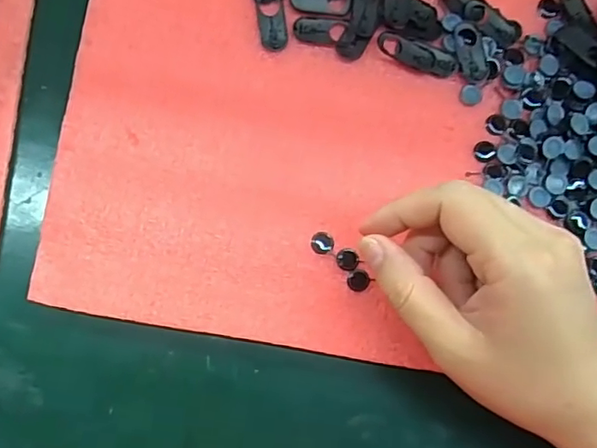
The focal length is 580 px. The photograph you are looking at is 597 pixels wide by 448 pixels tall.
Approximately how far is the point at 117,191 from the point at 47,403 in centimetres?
10.8

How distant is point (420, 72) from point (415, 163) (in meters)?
0.047

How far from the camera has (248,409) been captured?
10.92 inches

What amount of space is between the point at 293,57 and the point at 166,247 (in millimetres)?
116

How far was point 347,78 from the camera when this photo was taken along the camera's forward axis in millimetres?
302

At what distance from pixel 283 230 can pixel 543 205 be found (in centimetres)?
13.2

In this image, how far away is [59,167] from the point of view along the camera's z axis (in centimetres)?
27.9

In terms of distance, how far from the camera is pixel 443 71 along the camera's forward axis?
0.999 feet

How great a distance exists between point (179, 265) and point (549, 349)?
16.4 centimetres

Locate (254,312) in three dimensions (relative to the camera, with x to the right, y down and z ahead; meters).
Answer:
(-0.022, 0.043, 0.276)

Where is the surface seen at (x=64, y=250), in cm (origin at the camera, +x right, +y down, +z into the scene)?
(-11.4, 1.3, 27.3)

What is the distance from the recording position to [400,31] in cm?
30.4

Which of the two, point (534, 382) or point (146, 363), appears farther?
point (146, 363)

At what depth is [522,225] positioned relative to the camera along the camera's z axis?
0.742 feet

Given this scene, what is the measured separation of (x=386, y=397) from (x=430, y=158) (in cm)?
12.3

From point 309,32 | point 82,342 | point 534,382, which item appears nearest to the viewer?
point 534,382

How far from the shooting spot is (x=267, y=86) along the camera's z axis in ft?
0.974

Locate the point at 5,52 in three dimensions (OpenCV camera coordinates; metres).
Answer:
(-0.147, -0.085, 0.285)

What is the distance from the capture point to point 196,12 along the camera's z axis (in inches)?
11.72

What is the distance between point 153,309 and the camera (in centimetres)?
27.1

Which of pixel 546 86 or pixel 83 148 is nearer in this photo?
pixel 83 148

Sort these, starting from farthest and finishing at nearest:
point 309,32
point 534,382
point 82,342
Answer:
1. point 309,32
2. point 82,342
3. point 534,382

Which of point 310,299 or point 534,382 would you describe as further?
point 310,299
